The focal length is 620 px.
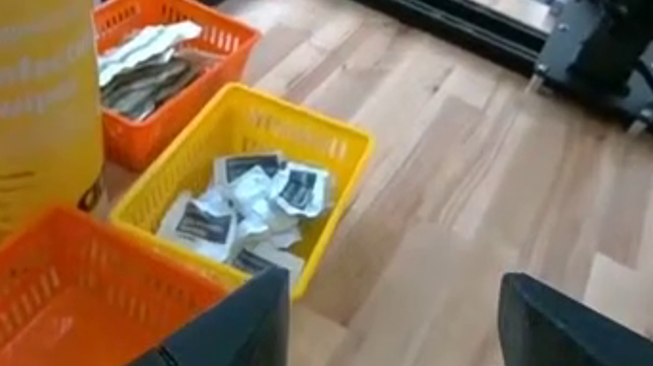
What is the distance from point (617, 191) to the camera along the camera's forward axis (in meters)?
0.528

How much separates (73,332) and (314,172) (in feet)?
0.581

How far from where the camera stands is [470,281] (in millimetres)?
425

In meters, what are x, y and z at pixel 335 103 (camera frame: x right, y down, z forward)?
(0.008, -0.068, 0.541)

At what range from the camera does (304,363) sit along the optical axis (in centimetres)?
35.7

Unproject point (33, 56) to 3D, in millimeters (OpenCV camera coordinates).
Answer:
(-129, -56, 278)

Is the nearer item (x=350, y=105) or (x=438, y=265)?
(x=438, y=265)

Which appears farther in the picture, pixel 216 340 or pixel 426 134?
pixel 426 134

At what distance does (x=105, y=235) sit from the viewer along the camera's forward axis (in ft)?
1.077

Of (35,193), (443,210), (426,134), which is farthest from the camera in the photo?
(426,134)

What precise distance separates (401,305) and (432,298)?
24 millimetres

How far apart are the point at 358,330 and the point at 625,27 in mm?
396

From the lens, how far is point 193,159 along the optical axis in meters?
0.408

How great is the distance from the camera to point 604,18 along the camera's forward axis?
58.5 cm

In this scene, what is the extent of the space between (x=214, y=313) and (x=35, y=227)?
0.272 metres

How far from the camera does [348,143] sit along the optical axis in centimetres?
42.9

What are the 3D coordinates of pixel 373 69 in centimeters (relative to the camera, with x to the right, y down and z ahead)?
(4.5, -10.8, 59.3)

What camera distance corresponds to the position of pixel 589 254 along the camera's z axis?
466 mm

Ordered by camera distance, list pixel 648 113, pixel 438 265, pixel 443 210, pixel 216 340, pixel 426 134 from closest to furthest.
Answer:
pixel 216 340 < pixel 438 265 < pixel 443 210 < pixel 426 134 < pixel 648 113

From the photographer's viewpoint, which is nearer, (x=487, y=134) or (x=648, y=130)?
(x=487, y=134)

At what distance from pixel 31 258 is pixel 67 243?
0.81 inches

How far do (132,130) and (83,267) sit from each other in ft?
0.311

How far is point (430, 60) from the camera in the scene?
0.624 meters
